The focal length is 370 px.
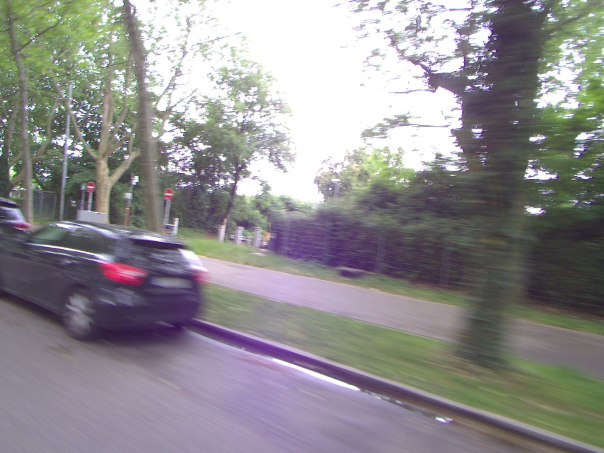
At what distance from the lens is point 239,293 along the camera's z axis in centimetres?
879

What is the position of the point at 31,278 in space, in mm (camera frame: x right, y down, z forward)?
(-3887, 724, 5242)

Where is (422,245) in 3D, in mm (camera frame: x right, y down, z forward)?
(4690, 734, 14622)

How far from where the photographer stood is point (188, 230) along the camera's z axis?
29.2 metres

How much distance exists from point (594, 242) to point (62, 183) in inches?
1230

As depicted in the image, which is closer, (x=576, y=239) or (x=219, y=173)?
(x=576, y=239)

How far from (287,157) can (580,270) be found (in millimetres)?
20961

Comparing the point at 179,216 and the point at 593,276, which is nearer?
the point at 593,276

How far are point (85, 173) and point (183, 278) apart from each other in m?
22.6

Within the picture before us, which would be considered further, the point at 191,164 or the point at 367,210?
the point at 191,164

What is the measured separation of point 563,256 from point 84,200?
26682mm

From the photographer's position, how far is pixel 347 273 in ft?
45.8

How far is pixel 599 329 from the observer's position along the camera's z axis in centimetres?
946

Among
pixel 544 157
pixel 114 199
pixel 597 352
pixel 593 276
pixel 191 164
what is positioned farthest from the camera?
pixel 191 164

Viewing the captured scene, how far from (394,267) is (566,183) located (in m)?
6.54

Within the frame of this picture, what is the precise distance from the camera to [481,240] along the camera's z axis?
5278mm

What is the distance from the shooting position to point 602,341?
8.33 metres

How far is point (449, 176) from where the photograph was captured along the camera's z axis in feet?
51.9

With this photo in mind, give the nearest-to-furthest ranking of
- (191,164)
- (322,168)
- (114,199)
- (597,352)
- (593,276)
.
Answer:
(597,352) → (593,276) → (114,199) → (191,164) → (322,168)

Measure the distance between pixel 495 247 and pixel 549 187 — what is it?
1013cm

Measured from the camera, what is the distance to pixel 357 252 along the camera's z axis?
1639 centimetres

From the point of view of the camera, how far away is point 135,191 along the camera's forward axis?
82.7ft

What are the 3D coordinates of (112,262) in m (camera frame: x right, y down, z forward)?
(-2.35, 0.43, 4.55)
